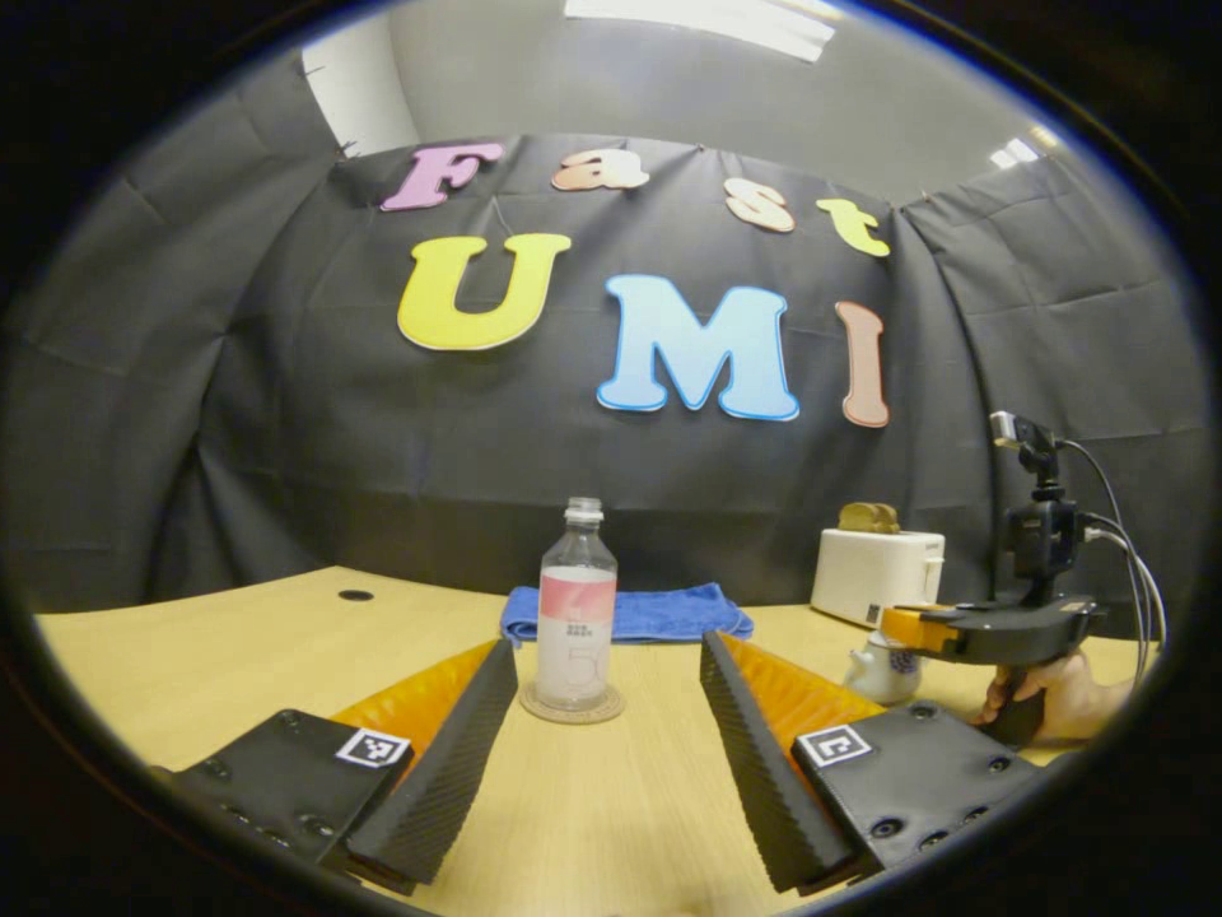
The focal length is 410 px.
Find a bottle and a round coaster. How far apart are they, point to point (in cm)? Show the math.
Bottle: at (579, 564), depth ~ 29.7 cm
Round coaster: at (533, 704), depth ~ 29.7 cm
Difference across the image ~ 16.0 cm
Depth difference = 29.7 - 29.7 = 0.0 cm
Total distance = sqrt(difference across the image**2 + depth difference**2) = sqrt(16.0**2 + 0.0**2) = 16.0 cm
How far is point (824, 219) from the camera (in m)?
0.789
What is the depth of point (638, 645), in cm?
47.4
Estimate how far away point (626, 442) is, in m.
0.668
